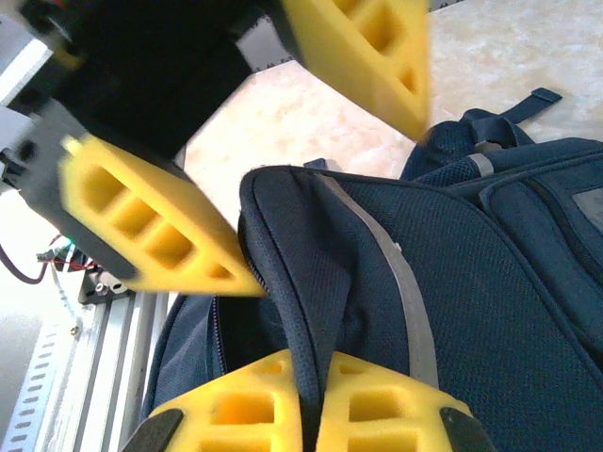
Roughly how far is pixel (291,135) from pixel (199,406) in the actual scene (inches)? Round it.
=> The distance is about 17 inches.
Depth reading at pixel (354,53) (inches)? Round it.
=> 4 inches from the camera.
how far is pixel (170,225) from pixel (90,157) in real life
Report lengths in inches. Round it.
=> I'd say 1 inch.
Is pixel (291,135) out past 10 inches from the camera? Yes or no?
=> Yes.
